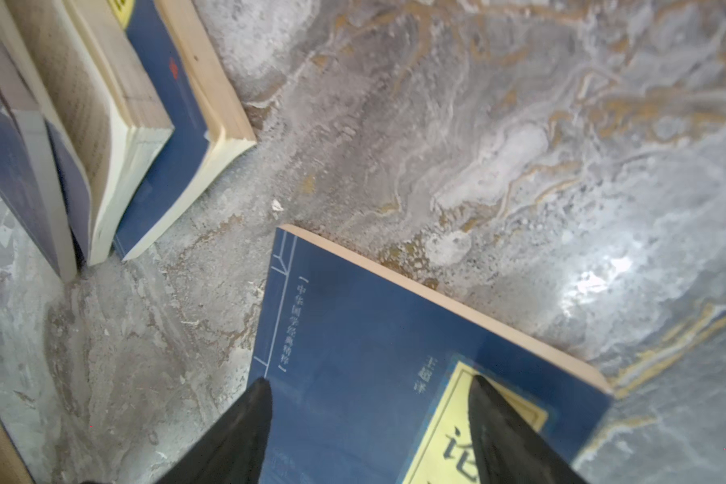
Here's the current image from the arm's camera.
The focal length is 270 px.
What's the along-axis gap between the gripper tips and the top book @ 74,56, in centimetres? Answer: 8.5 centimetres
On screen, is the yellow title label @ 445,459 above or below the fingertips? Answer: below
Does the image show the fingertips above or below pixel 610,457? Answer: above
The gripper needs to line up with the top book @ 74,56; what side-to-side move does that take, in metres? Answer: 0.141 metres left
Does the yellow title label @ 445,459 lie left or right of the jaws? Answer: right
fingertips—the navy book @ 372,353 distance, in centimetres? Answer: 2.1 centimetres
